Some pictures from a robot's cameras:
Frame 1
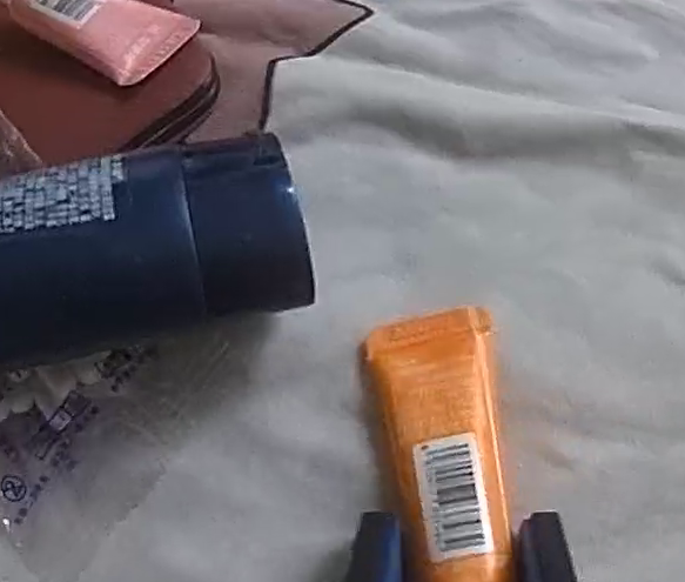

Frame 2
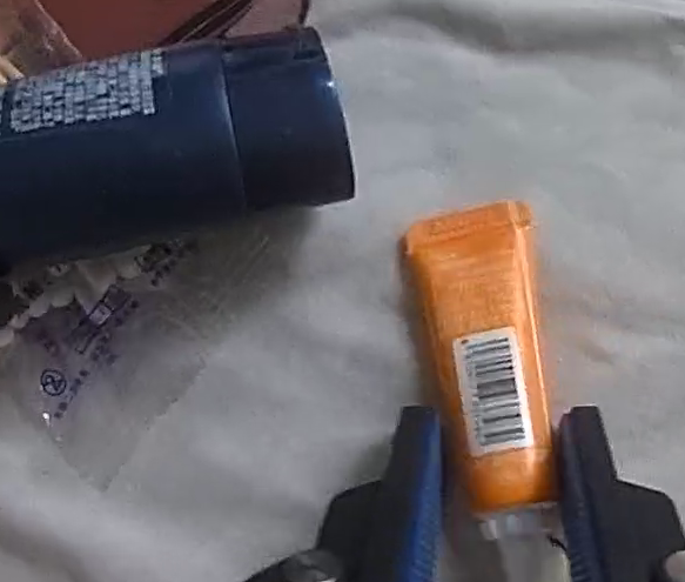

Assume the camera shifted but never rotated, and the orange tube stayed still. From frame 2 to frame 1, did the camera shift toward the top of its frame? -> yes
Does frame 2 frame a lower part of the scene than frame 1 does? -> yes
